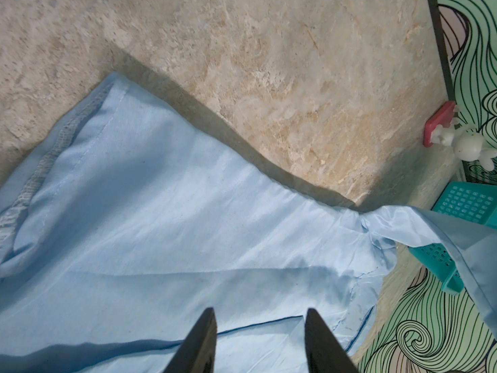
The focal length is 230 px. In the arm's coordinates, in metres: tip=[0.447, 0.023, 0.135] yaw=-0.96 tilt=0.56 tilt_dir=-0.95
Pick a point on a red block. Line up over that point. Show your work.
Red block: at (437, 119)
Spot straight below the gripper: (181, 198)
Gap right in the picture ≈ 0.422 m
Gap up in the picture ≈ 0.015 m
Picture right, in the arm's axes = (cos(yaw), sin(yaw)) = (cos(-0.96), sin(-0.96)) = (0.574, -0.819)
Picture up, in the arm's axes = (-sin(yaw), cos(yaw)) = (0.819, 0.574)
Move = gap right × picture right + gap up × picture up = 0.422 × (0.574, -0.819) + 0.015 × (0.819, 0.574) = (0.255, -0.337) m
New position = tip + move = (0.447, 0.023) + (0.255, -0.337) = (0.702, -0.314) m
Length of the move = √(0.255² + (-0.337)²) = 0.423 m
Lined up before the move (within 0.02 m)? 0.423 ≥ 0.02, so no
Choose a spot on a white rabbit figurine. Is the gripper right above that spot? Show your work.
White rabbit figurine: at (470, 147)
Spot straight below the gripper: (181, 198)
Gap right in the picture ≈ 0.402 m
Gap up in the picture ≈ -0.010 m (measured parallel to the ground, though from here the point appears above the landing spot)
Picture right, in the arm's axes = (cos(yaw), sin(yaw)) = (cos(-0.96), sin(-0.96)) = (0.574, -0.819)
Picture up, in the arm's axes = (-sin(yaw), cos(yaw)) = (0.819, 0.574)
Move = gap right × picture right + gap up × picture up = 0.402 × (0.574, -0.819) + (-0.010) × (0.819, 0.574) = (0.223, -0.335) m
New position = tip + move = (0.447, 0.023) + (0.223, -0.335) = (0.670, -0.312) m
Length of the move = √(0.223² + (-0.335)²) = 0.402 m
Lined up (within 0.02 m)? 0.402 ≥ 0.02, so no
